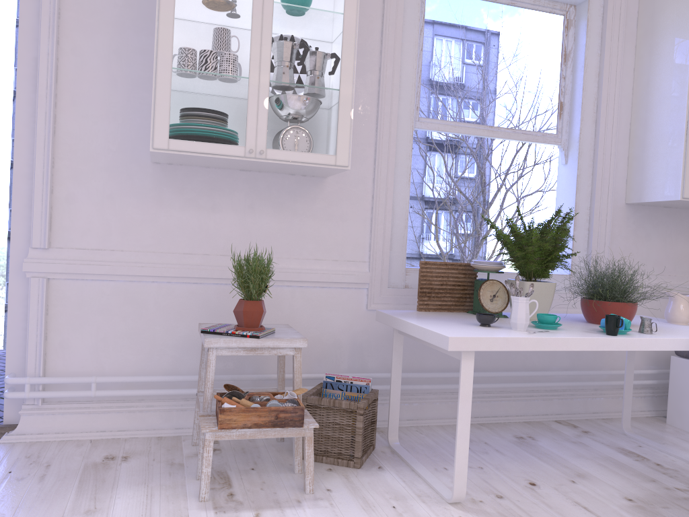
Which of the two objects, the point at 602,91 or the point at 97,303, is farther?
the point at 602,91

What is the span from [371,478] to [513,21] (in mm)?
2570

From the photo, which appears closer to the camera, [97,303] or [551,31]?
[97,303]

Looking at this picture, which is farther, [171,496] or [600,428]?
[600,428]

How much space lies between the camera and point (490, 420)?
3.19 meters

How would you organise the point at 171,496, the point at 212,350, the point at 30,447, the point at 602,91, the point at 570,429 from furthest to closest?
the point at 602,91 > the point at 570,429 > the point at 30,447 > the point at 212,350 > the point at 171,496

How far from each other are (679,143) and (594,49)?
732 mm

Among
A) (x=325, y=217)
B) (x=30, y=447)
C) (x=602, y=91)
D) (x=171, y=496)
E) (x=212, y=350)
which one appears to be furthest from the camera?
(x=602, y=91)

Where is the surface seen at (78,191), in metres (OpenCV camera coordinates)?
(-1.17, -0.29, 2.62)

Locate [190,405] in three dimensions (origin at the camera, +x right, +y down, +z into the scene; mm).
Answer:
(-718, 687, 2787)

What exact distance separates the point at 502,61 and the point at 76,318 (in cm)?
259

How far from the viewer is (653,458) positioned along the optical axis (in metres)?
2.77

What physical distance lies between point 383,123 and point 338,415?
1.45 metres

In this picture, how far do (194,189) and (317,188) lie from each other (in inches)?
23.1

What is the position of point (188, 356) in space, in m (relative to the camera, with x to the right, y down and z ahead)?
(-0.73, 0.46, 2.79)

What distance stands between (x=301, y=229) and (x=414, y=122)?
2.88ft

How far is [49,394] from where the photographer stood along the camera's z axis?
2.56 meters

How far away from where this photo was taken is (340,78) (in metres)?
2.53

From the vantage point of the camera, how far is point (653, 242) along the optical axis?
3.54 m

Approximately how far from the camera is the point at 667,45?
322 centimetres

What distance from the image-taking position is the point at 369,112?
9.81ft

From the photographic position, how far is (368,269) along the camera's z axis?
9.90ft

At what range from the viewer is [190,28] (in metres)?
2.35
